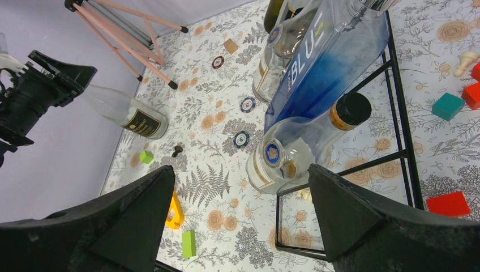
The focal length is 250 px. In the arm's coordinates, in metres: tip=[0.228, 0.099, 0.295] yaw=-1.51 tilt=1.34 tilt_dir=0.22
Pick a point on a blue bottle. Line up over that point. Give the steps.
Blue bottle: pixel (345, 39)
Where the gripper would land: (347, 215)
Error right in the picture ≈ 0.068 m
Error up in the picture ≈ 0.126 m
Picture right, in the arm's axes = (cos(yaw), sin(yaw)) = (cos(-1.51), sin(-1.51)) = (0.061, -0.998)
Picture up, in the arm's axes = (-sin(yaw), cos(yaw)) = (0.998, 0.061)
Move = error right × picture right + error up × picture up = 0.068 × (0.061, -0.998) + 0.126 × (0.998, 0.061) = (0.130, -0.060) m
Goal = tip + move = (0.228, 0.099) + (0.130, -0.060) = (0.358, 0.039) m
Distance to move = √(0.130² + (-0.060)²) = 0.143 m
Lined up already (within 0.02 m)? 0.143 ≥ 0.02, so no
